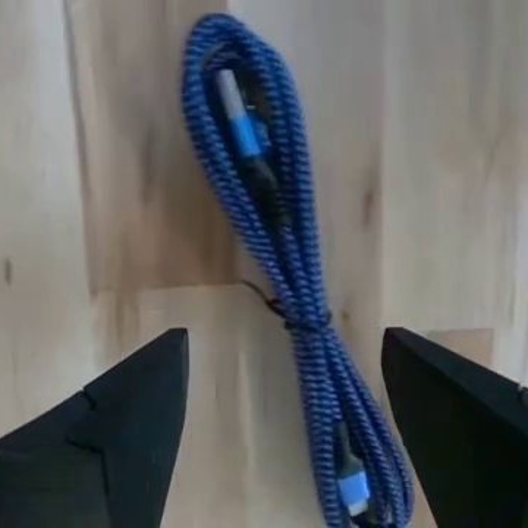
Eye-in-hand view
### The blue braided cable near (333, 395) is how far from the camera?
Maybe 14.2 centimetres.

